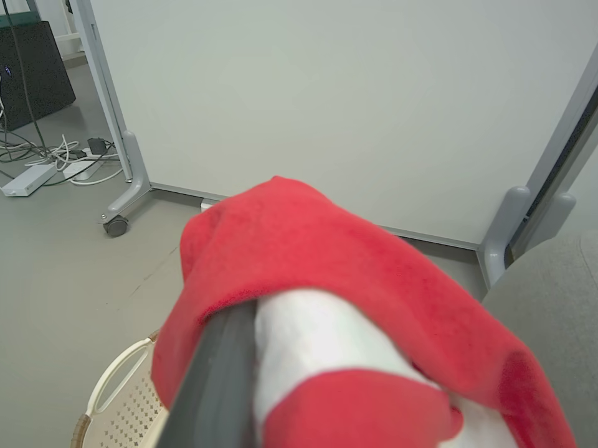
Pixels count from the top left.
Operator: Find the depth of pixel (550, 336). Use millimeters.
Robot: 310
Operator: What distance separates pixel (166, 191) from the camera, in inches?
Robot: 39.3
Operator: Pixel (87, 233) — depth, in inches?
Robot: 32.3
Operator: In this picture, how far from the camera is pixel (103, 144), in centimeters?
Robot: 116.8
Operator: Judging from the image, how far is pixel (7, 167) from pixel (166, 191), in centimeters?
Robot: 75.3
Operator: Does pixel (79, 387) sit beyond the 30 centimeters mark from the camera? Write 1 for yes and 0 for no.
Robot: 1
